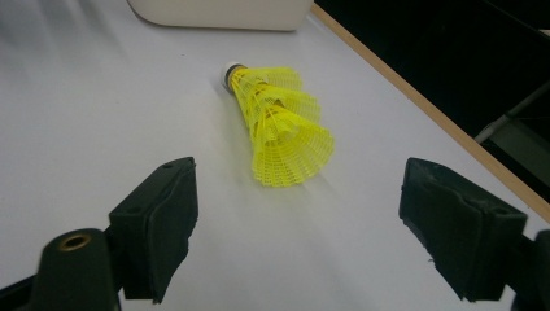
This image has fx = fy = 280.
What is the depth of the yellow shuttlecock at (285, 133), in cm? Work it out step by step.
True size ~ 10.2 cm
Endpoints: (264, 69), (302, 182)
Size in the image = sqrt((302 - 264)**2 + (182 - 69)**2) = 119 px
Depth = focal length * true size / size in the image = 280 * 10.2 / 119 = 24.0 cm
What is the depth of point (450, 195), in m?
0.074
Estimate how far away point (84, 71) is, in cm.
23.4
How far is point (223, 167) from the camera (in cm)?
22.0
